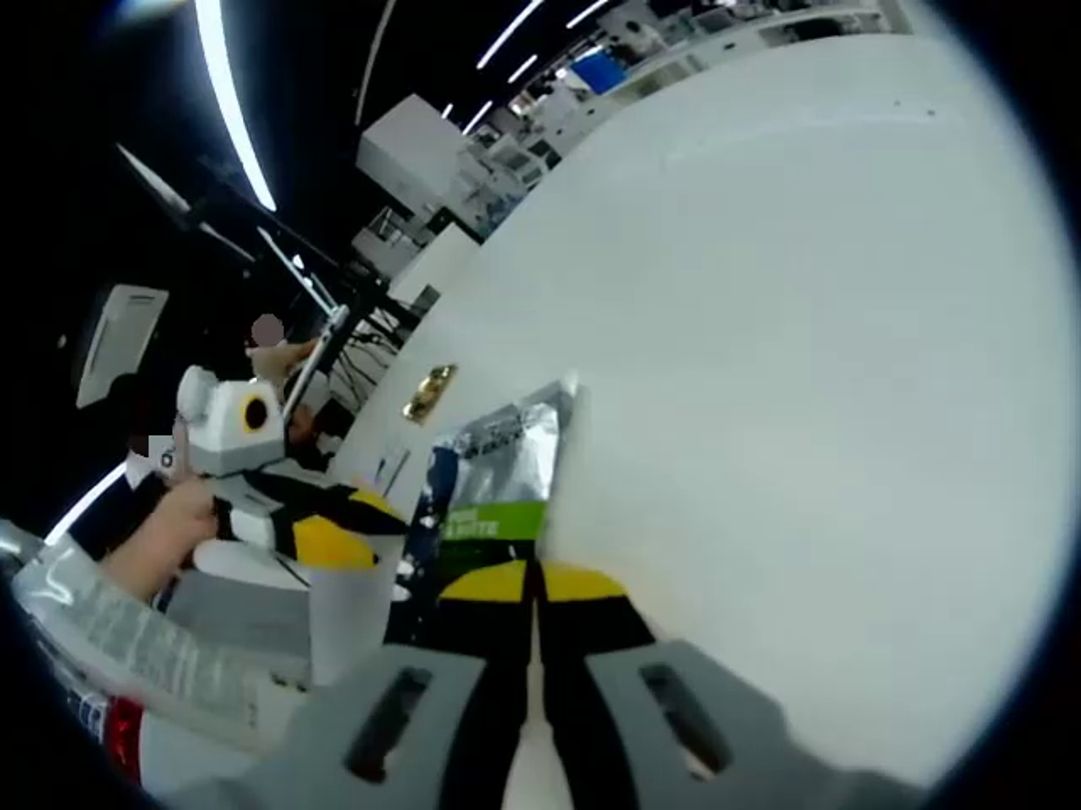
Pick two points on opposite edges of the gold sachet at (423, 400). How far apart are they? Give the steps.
Physical size ≈ 6.3 cm
Edge pixels: (410, 420), (447, 365)
Size in pixels = sqrt((447 - 410)^2 + (420 - 365)^2) = 66 px
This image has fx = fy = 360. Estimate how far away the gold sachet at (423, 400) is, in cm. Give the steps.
Distance = focal length * physical size / size in pixels = 360 * 6.3 / 66 = 34.4 cm
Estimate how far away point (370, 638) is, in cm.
16.8
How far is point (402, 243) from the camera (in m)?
4.71
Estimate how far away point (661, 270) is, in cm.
17.2
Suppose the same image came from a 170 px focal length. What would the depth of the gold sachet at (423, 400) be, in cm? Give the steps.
Distance = focal length * physical size / size in pixels = 170 * 6.3 / 66 = 16.2 cm
